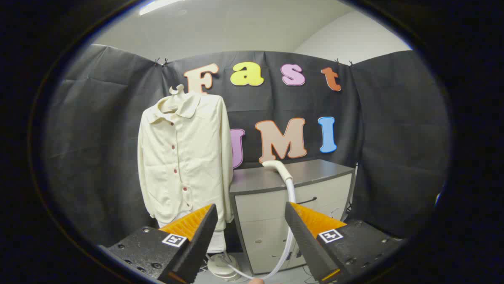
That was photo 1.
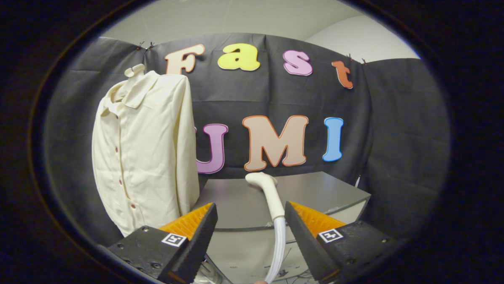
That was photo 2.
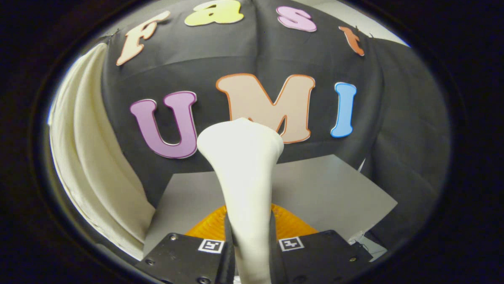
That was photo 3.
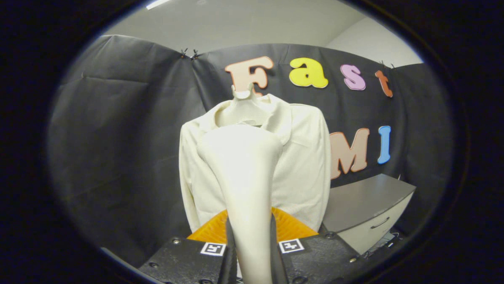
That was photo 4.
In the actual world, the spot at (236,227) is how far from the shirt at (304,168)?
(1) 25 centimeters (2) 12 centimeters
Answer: (1) 25 centimeters
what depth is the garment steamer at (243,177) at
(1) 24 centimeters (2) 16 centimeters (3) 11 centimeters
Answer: (3) 11 centimeters
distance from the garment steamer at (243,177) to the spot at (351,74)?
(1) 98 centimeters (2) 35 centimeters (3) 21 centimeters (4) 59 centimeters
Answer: (1) 98 centimeters
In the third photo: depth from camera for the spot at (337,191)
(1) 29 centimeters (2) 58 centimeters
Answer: (1) 29 centimeters
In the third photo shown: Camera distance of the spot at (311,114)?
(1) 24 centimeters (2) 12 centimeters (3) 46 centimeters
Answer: (3) 46 centimeters
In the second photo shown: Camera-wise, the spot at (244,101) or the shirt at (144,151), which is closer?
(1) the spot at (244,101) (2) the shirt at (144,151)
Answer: (2) the shirt at (144,151)
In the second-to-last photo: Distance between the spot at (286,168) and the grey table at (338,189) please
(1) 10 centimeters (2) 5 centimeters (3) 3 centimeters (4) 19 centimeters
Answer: (4) 19 centimeters
